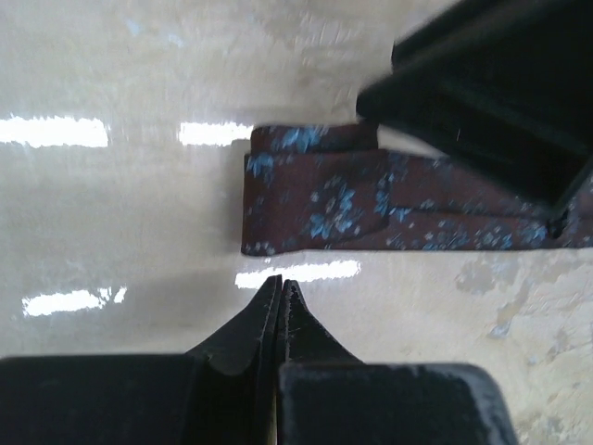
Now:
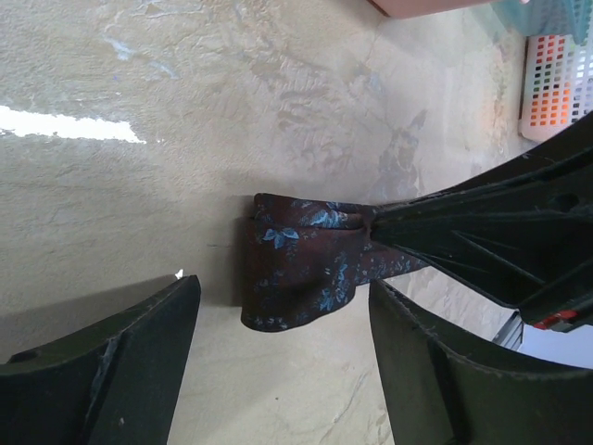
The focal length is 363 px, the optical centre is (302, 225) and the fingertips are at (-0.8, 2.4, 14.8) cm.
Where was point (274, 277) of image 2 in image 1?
[256, 205]
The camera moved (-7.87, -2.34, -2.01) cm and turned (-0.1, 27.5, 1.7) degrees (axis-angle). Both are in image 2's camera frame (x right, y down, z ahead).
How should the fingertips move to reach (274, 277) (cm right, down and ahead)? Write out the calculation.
Match in image 1: (256, 205)
Lens distortion: small
Corrected for the turn = (256, 205) rotated by (0.1, -27.5, -1.7) degrees = (50, 205)
Parallax in x = 50 − 274 = -224 px
Pixels from centre = 50 − 302 = -252 px
Depth = (focal length × move right − pixels from centre × move ahead) ÷ parallax = (363 × (-7.87) − (-252) × (-2.01)) ÷ (-224) = (-2856.81 − 506.52) ÷ (-224) = -3363.33 ÷ (-224) = 15.0 cm
Right of the camera = (x − centre x) × depth ÷ focal length = (274 − 302) × 15.0 ÷ 363 = -1.2 cm
Down from the camera = (y − centre y) × depth ÷ focal length = (277 − 225) × 15.0 ÷ 363 = 2.1 cm
From the fingertips = (right, down, depth) − fingertips = (-1.2, 2.1, 15.0) − (-0.8, 2.4, 14.8) = (-0.4, -0.3, 0.2) cm
Between the fingers? yes
